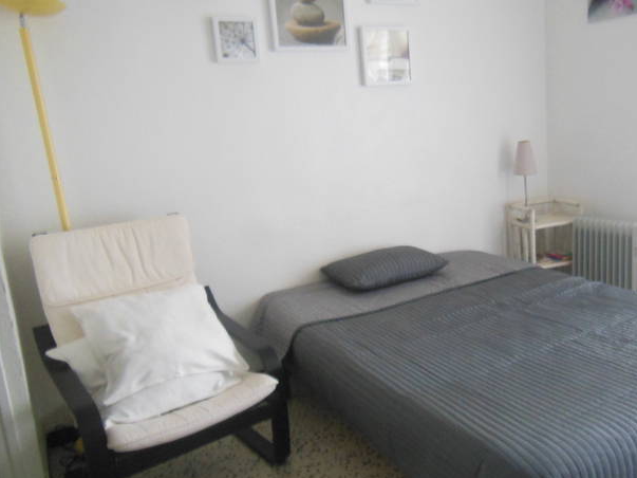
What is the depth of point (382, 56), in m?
3.236
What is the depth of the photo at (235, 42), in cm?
280.5
